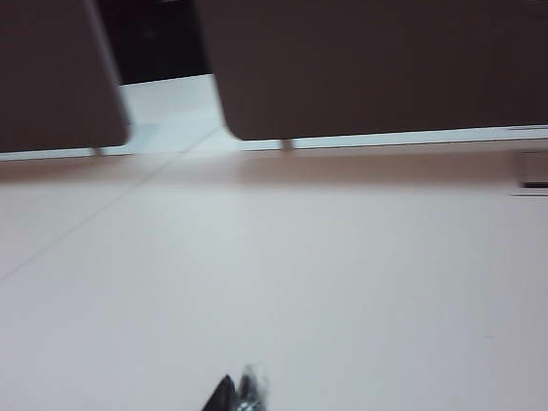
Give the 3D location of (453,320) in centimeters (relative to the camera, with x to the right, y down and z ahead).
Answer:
(12.8, 8.2, 31.2)

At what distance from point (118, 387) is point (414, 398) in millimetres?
205

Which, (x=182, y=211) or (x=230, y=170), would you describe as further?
(x=230, y=170)

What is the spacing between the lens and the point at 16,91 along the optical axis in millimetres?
828

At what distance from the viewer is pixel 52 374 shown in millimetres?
344

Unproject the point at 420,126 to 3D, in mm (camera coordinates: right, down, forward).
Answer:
(193, -104, 578)

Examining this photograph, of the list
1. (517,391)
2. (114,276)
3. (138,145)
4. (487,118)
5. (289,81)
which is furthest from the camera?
(138,145)

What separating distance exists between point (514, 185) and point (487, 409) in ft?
0.937

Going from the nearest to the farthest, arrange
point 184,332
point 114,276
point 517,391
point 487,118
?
point 517,391 < point 184,332 < point 114,276 < point 487,118

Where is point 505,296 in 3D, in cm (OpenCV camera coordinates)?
(17.0, 6.7, 32.1)

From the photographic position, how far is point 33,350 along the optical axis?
374mm

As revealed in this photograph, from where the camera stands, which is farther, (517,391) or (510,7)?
(510,7)

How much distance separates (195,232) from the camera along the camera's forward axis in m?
0.507

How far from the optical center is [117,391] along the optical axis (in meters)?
0.315

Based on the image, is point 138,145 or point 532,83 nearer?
point 532,83

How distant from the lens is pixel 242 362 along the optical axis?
315 mm

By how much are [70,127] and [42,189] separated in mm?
141

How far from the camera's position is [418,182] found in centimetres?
50.9

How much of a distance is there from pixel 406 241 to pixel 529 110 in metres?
0.256

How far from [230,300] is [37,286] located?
0.231 m

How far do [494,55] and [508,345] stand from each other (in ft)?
1.182

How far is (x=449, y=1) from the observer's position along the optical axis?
0.498 m

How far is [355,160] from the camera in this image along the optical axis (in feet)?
1.979
